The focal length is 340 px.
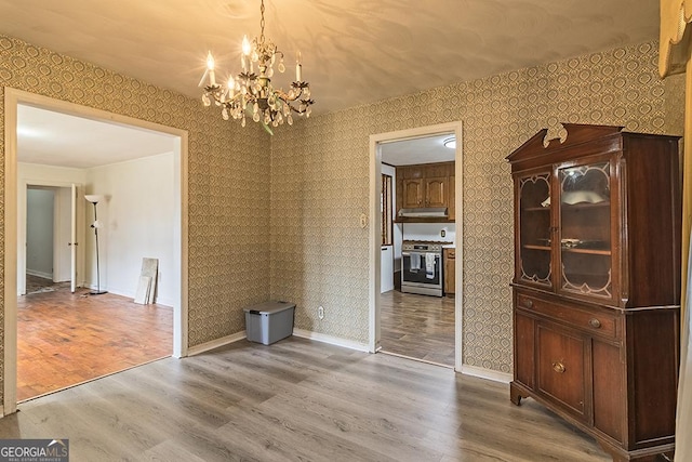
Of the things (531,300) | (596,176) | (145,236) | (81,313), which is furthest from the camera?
(145,236)

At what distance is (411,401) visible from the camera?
257 centimetres

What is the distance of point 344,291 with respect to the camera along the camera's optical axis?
12.5 feet

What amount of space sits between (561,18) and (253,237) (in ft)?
11.5

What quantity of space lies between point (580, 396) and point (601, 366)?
0.86 feet

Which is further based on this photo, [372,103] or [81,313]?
[81,313]

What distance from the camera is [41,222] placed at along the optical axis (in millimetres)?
8625

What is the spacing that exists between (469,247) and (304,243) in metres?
1.93

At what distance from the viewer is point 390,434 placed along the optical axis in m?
2.17

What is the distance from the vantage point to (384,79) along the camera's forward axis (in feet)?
9.80

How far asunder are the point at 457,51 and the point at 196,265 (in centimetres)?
308

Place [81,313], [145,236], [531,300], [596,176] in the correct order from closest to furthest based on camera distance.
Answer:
1. [596,176]
2. [531,300]
3. [81,313]
4. [145,236]

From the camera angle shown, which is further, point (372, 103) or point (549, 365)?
point (372, 103)

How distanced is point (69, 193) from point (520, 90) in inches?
350

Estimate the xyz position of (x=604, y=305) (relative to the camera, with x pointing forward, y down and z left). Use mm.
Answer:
(1904, 420, -1459)

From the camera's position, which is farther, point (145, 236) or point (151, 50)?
point (145, 236)

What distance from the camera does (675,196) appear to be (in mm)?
1868

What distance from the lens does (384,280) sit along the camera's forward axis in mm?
6824

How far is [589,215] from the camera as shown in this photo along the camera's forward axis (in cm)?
210

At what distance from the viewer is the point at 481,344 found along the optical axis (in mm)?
3000

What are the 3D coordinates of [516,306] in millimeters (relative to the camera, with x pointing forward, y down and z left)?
(2570, 576, -1295)

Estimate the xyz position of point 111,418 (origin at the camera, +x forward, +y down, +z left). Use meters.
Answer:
(2.32, 1.28, 1.61)

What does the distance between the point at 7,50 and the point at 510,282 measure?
4045 millimetres
